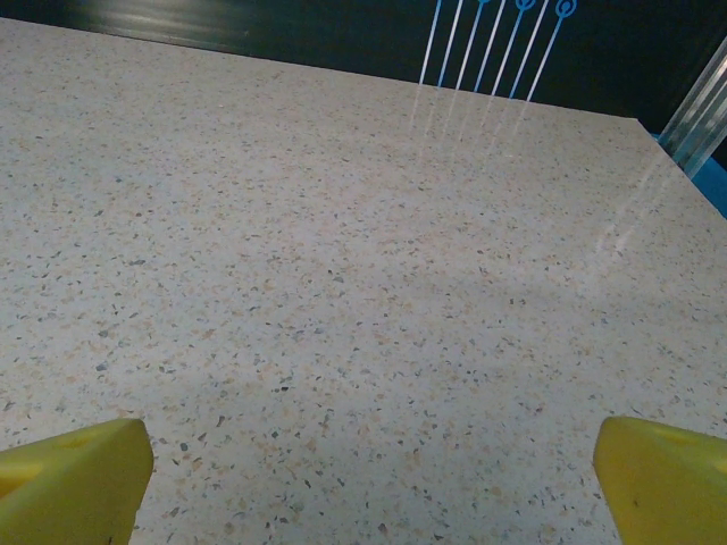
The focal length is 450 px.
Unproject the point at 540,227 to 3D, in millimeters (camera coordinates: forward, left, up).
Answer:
(296, -117, 33)

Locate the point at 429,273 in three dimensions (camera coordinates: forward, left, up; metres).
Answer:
(0.249, -0.036, 0.002)

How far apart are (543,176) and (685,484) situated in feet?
1.02

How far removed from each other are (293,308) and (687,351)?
8.28 inches

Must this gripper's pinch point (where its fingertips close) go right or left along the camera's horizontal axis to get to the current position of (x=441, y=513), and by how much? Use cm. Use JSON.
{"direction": "right", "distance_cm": 2.6}

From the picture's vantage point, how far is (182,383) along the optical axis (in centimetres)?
18.1

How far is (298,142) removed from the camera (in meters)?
0.33

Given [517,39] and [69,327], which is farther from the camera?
[517,39]

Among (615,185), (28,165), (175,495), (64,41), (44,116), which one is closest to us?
(175,495)

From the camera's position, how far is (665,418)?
0.20 m

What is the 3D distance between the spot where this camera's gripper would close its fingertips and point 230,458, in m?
0.09

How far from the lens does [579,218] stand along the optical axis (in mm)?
310

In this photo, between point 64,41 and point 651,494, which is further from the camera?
point 64,41

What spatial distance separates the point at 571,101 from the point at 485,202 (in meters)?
0.23

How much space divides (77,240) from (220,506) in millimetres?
158

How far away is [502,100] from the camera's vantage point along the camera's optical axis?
1.434 feet

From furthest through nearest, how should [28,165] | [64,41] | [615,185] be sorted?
[64,41] → [615,185] → [28,165]

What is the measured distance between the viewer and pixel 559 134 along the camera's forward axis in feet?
1.32

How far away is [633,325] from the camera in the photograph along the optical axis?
0.802 feet

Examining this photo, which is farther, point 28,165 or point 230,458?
point 28,165

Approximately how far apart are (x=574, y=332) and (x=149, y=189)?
0.834ft

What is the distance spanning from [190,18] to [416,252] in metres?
0.32

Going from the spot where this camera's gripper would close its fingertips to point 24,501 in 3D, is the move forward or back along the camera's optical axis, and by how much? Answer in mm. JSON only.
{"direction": "back", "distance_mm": 30}

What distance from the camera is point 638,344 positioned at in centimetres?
23.5

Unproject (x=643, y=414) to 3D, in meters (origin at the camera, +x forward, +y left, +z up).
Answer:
(0.204, -0.129, -0.064)

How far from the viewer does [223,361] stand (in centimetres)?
19.1

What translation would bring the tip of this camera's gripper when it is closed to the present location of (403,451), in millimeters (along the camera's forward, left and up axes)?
(82, -14, -34)
